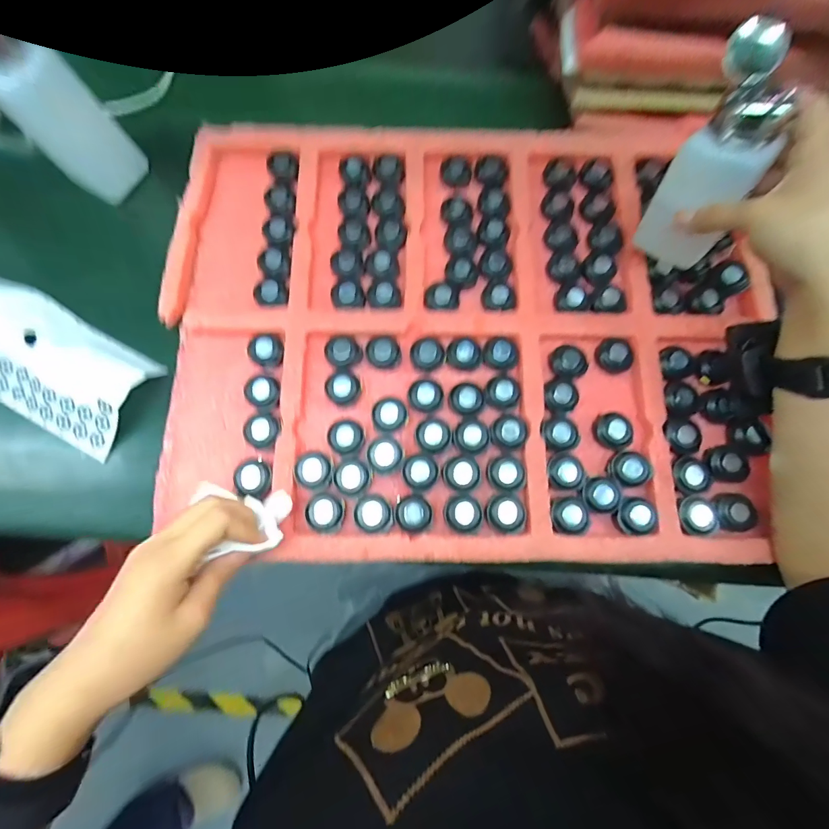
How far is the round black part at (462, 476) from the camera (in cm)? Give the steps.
Opposite edges: (443, 473), (480, 473)
True size ≈ 2.9 cm
Apparent size = 480 - 443 = 37 px
Focal length ≈ 380 px
Depth = focal length * true size / apparent size = 380 * 2.9 / 37 = 29.8 cm
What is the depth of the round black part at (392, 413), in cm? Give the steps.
Opposite edges: (372, 415), (407, 415)
True size ≈ 2.9 cm
Apparent size = 407 - 372 = 35 px
Depth = focal length * true size / apparent size = 380 * 2.9 / 35 = 31.5 cm
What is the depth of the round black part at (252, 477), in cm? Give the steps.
Opposite edges: (256, 459), (256, 498)
True size ≈ 2.9 cm
Apparent size = 498 - 459 = 39 px
Depth = focal length * true size / apparent size = 380 * 2.9 / 39 = 28.3 cm
